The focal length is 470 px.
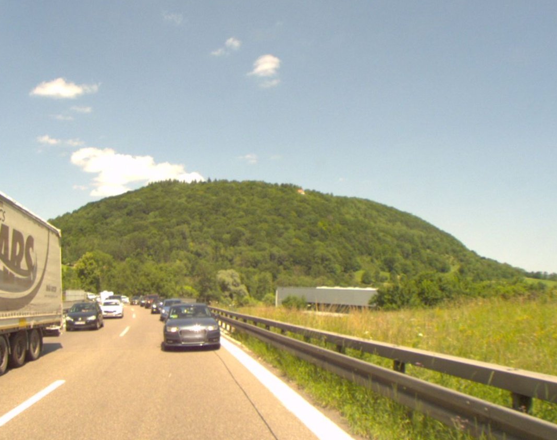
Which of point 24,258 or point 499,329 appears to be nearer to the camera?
point 24,258

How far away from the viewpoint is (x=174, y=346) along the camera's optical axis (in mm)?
12878

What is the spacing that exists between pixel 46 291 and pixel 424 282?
76390mm

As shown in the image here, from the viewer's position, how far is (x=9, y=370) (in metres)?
9.84

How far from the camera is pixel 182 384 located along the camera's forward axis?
28.0 feet

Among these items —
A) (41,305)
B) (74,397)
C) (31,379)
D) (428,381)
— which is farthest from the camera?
(41,305)

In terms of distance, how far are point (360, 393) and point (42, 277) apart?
1017 centimetres

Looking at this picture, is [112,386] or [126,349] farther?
[126,349]

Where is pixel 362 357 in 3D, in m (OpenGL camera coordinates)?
(1.13, -1.89, -6.59)

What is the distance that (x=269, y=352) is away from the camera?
37.9ft

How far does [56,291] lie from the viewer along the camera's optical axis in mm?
13832

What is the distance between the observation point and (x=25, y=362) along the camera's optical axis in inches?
433

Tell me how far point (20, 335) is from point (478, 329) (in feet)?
52.5

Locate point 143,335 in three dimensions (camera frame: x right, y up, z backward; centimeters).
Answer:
(-609, -510, -2012)

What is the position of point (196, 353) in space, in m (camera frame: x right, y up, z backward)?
(-2.39, -3.85, -13.13)

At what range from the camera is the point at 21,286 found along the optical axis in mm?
10499

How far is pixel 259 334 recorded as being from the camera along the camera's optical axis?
12899 mm

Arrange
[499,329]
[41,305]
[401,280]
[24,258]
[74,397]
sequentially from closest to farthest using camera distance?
[74,397] < [24,258] < [41,305] < [499,329] < [401,280]

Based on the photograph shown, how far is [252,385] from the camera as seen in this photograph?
8499mm

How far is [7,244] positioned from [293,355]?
6.75 metres

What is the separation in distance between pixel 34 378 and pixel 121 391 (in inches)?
113

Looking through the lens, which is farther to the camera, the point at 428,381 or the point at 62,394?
the point at 62,394

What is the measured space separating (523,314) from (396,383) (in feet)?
47.1
